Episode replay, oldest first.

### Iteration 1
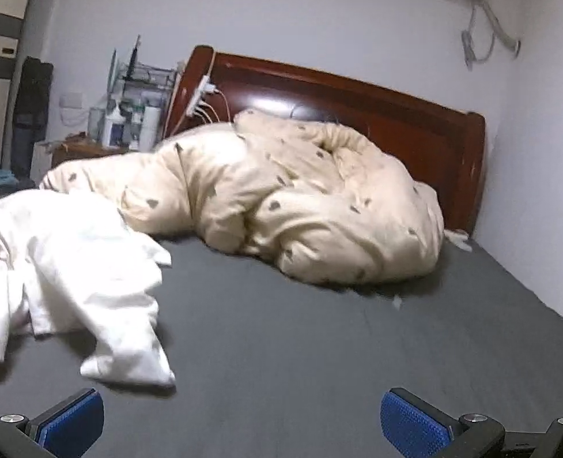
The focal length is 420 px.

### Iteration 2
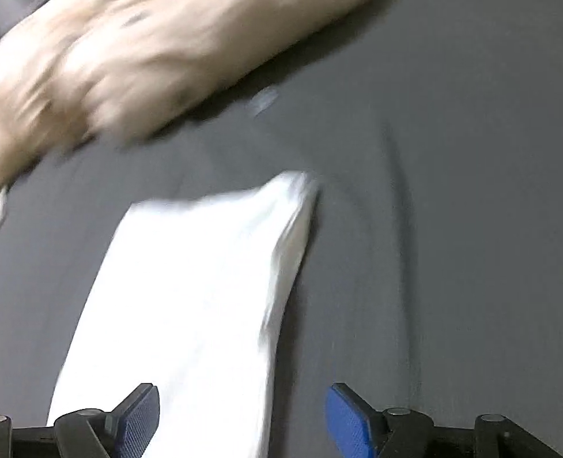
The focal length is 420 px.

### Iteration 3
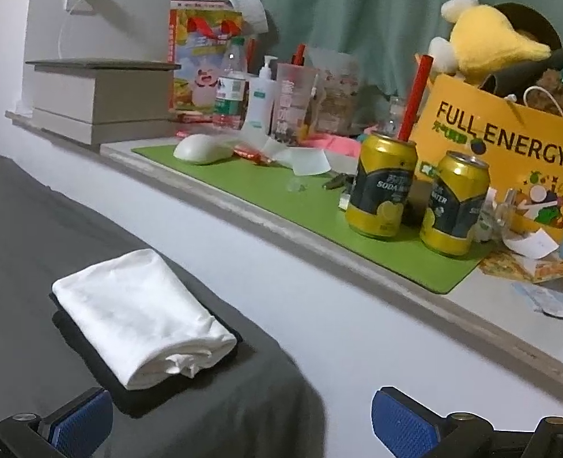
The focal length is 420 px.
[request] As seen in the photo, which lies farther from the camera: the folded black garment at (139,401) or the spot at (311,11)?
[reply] the spot at (311,11)
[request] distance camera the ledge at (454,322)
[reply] roughly 1.3 feet
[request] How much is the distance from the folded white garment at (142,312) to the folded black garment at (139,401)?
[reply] roughly 0.3 feet
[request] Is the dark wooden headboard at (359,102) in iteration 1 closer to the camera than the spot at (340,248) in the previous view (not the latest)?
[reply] no
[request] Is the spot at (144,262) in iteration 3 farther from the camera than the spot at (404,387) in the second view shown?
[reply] yes
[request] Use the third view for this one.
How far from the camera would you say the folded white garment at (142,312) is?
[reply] roughly 1.5 feet
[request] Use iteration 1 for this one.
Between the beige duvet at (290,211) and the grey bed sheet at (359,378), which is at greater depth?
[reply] the beige duvet
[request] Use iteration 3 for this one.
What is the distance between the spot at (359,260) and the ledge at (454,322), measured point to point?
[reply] roughly 0.4 feet
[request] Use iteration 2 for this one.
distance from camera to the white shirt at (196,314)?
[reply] roughly 0.9 feet
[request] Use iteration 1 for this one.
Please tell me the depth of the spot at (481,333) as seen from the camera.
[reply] roughly 2.4 feet
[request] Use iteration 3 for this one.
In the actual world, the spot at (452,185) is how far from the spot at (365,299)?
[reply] roughly 0.5 feet
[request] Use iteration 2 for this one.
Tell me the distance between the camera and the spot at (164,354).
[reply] roughly 0.9 feet
